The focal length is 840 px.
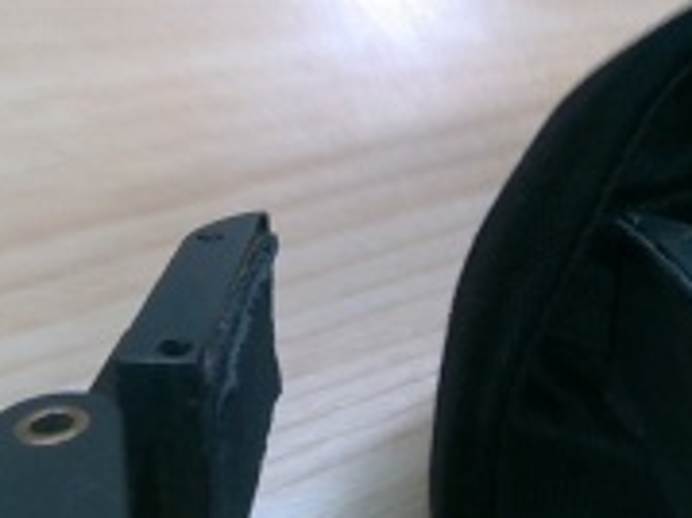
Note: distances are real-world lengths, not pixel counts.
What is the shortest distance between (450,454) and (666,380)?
0.03 m

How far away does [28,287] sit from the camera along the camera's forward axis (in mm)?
187

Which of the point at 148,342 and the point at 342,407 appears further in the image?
the point at 342,407

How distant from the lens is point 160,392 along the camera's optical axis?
7.3 centimetres

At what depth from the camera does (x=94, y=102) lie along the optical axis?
0.722ft

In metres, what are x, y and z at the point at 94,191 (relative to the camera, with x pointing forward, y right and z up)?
(0.204, -0.061, 0.017)

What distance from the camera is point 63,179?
8.07 inches

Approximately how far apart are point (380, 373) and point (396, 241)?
3.7 cm

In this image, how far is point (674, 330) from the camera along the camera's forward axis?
8.8 centimetres

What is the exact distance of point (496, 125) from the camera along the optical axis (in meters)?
0.24

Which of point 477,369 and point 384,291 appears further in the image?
point 384,291

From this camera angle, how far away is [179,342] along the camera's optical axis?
7.6 centimetres

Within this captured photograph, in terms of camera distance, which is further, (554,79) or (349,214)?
(554,79)

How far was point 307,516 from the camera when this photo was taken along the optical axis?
170 mm

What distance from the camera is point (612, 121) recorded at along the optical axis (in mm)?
101

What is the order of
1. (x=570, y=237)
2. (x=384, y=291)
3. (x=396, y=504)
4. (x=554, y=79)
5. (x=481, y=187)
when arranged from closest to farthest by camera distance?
(x=570, y=237) → (x=396, y=504) → (x=384, y=291) → (x=481, y=187) → (x=554, y=79)

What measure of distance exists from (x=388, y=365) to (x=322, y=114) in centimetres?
7.7

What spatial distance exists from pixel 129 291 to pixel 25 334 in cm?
2.4

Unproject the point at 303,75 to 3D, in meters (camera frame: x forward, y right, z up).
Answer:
(0.238, -0.012, 0.052)

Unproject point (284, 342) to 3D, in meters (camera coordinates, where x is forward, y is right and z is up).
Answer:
(0.190, -0.014, -0.019)

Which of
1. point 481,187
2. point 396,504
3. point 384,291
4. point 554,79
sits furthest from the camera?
point 554,79

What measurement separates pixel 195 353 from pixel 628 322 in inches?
2.24

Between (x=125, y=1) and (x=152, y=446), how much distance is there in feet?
0.65
